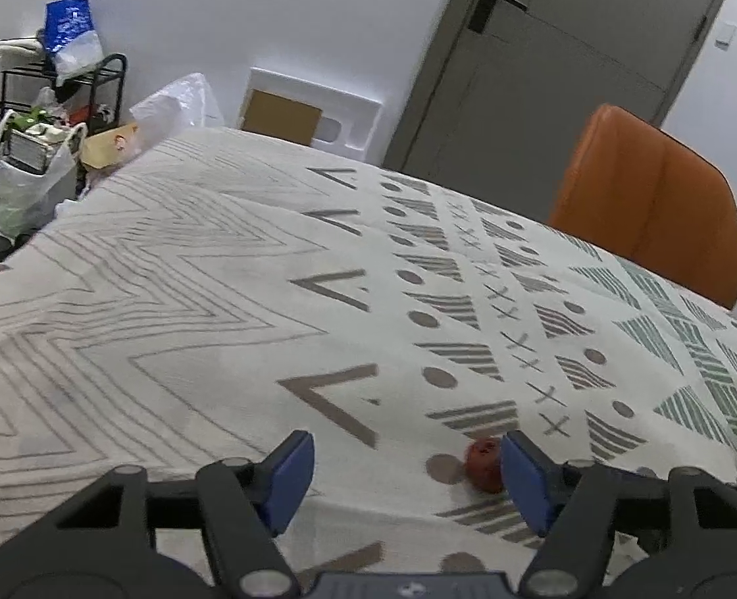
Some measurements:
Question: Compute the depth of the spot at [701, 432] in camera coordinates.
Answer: The camera is 10.3 in from the spot at [701, 432].

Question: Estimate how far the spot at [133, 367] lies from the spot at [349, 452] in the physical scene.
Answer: 3.6 in or so.

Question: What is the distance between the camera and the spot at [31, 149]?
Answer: That's 46.0 in.

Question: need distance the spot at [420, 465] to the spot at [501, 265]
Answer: Best guess: 8.4 in.

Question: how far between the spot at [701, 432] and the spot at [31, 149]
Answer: Close to 64.3 in.

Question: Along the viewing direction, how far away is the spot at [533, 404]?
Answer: 9.0 in or so.

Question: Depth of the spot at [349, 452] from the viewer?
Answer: Around 7.1 in.

